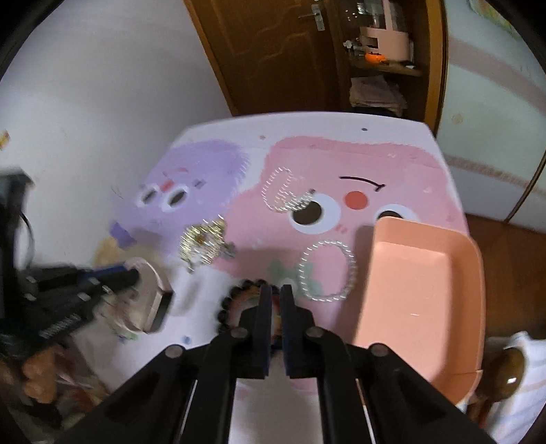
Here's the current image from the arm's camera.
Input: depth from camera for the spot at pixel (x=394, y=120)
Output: 37.5 cm
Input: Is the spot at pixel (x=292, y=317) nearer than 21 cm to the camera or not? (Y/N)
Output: Y
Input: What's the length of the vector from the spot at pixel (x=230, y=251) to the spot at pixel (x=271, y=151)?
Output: 21.3 cm
